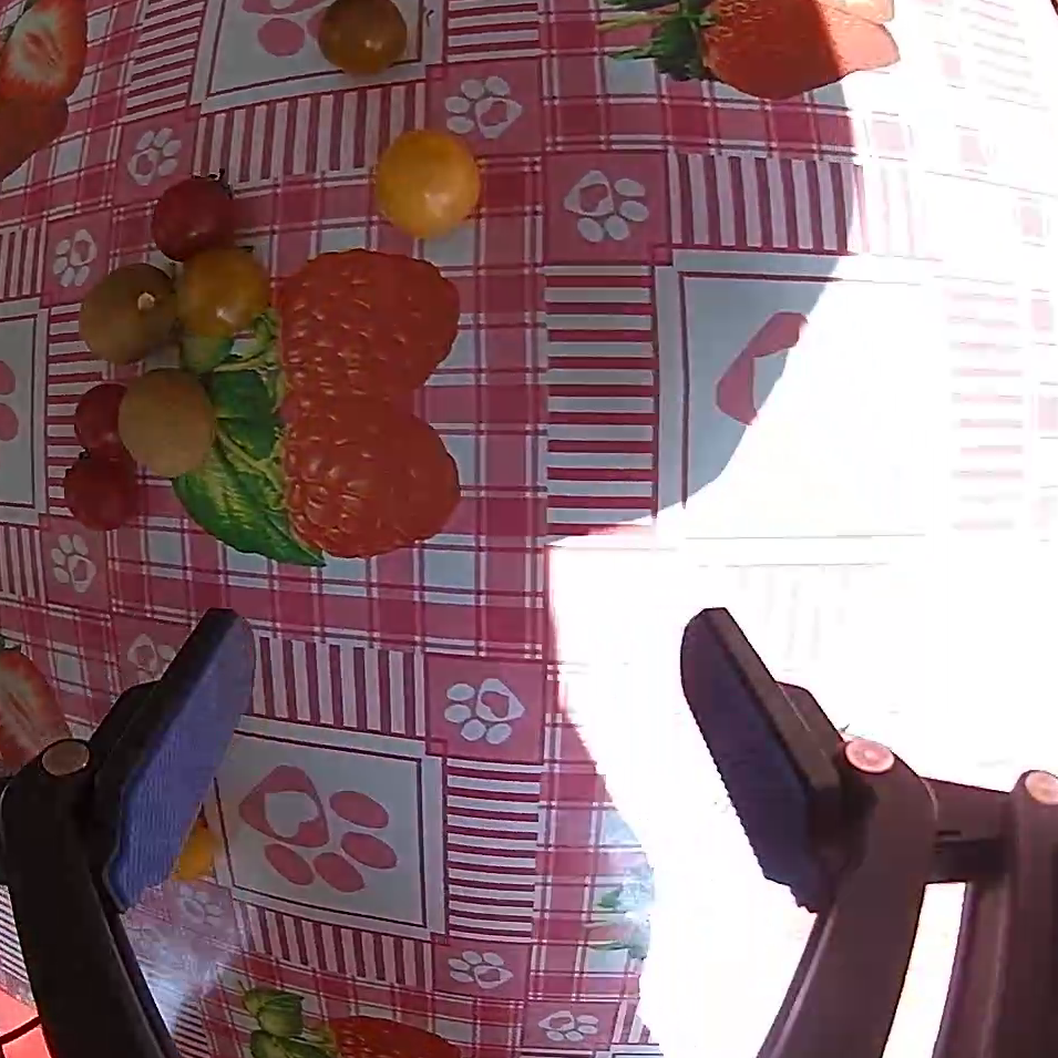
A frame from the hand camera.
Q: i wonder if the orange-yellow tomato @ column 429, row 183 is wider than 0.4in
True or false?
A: true
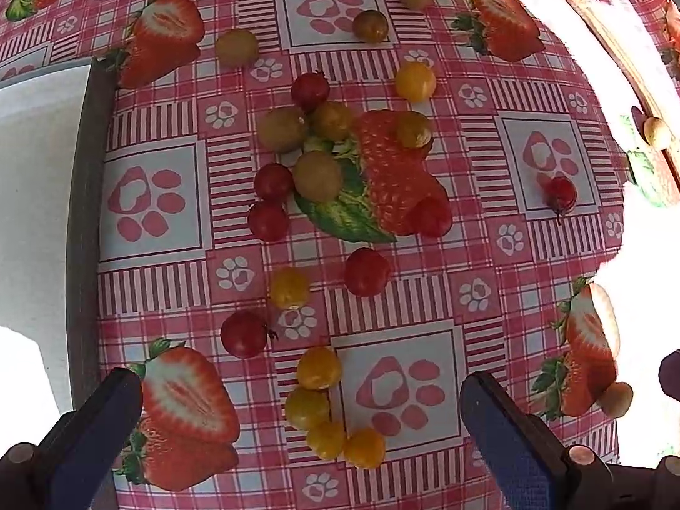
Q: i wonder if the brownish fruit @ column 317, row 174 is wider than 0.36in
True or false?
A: true
